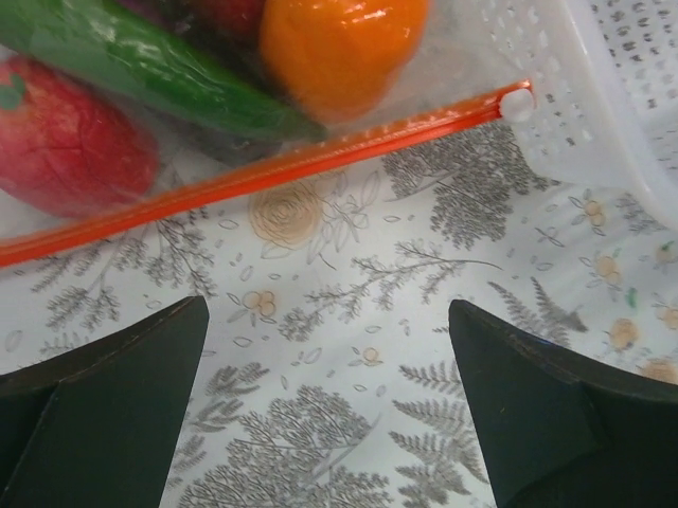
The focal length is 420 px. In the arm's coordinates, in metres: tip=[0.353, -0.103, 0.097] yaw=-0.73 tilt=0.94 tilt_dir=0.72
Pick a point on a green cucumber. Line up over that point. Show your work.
Green cucumber: at (92, 39)
Spot straight below the gripper: (305, 297)
Gap right in the picture: about -0.079 m
Gap up in the picture: about 0.088 m
Picture right, in the arm's axes = (cos(yaw), sin(yaw)) = (cos(-0.73), sin(-0.73)) = (0.745, -0.667)
Picture up, in the arm's axes = (-sin(yaw), cos(yaw)) = (0.667, 0.745)
Move = gap right * picture right + gap up * picture up = -0.079 * (0.745, -0.667) + 0.088 * (0.667, 0.745) = (0.000, 0.118) m
Target = tip + move = (0.353, -0.103) + (0.000, 0.118) = (0.353, 0.015) m
Distance to move = sqrt(0.000^2 + 0.118^2) = 0.118 m
Lined up to begin with (within 0.02 m)? 0.118 >= 0.02, so no
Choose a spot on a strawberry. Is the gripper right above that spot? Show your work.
Strawberry: at (76, 159)
Spot straight below the gripper: (305, 297)
Gap right in the picture: about -0.093 m
Gap up in the picture: about 0.055 m
Picture right, in the arm's axes = (cos(yaw), sin(yaw)) = (cos(-0.73), sin(-0.73)) = (0.745, -0.667)
Picture up, in the arm's axes = (-sin(yaw), cos(yaw)) = (0.667, 0.745)
Move = gap right * picture right + gap up * picture up = -0.093 * (0.745, -0.667) + 0.055 * (0.667, 0.745) = (-0.033, 0.103) m
Target = tip + move = (0.353, -0.103) + (-0.033, 0.103) = (0.320, 0.000) m
Distance to move = sqrt((-0.033)^2 + 0.103^2) = 0.108 m
Lined up (within 0.02 m)? 0.108 >= 0.02, so no
